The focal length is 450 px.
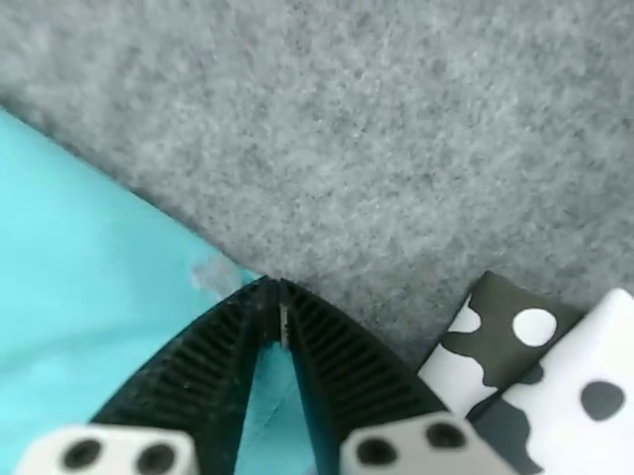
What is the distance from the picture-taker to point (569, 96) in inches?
4.26

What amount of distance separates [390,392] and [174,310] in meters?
0.058

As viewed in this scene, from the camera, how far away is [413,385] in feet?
0.297

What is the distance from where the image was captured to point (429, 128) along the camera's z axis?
109 millimetres

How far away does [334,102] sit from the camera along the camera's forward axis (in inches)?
4.16

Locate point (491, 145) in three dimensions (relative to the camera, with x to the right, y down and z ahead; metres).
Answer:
(0.044, -0.021, 0.111)

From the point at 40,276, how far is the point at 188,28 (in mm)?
67

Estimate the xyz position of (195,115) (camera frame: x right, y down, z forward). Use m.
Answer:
(-0.027, -0.027, 0.105)

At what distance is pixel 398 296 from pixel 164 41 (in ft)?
0.279

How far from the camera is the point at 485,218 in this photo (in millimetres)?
117

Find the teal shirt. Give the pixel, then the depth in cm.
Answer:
(90, 257), 10.8 cm

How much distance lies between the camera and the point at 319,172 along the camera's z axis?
0.111 meters

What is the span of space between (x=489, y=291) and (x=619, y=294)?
0.094ft

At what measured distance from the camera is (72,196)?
4.06 inches

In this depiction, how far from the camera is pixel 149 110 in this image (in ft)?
0.343

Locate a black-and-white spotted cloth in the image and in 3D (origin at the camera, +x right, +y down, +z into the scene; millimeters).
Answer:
[515,346], at (51, 29, 113)
